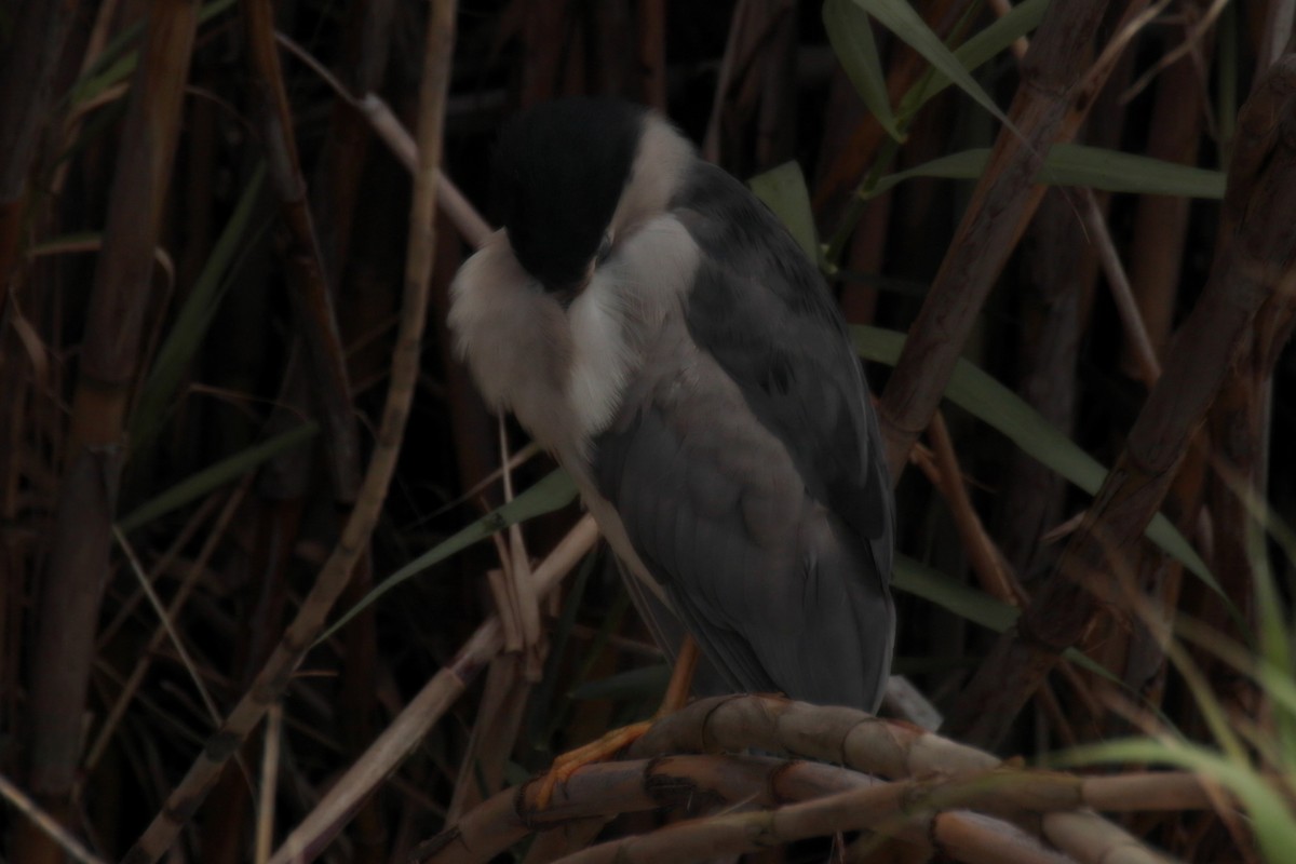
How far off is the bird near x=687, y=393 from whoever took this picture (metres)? 1.315 metres
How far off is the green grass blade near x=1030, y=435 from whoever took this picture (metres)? 1.261 metres
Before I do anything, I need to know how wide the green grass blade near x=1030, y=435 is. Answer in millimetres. 22 millimetres
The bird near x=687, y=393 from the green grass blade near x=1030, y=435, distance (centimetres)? 20.9 centimetres
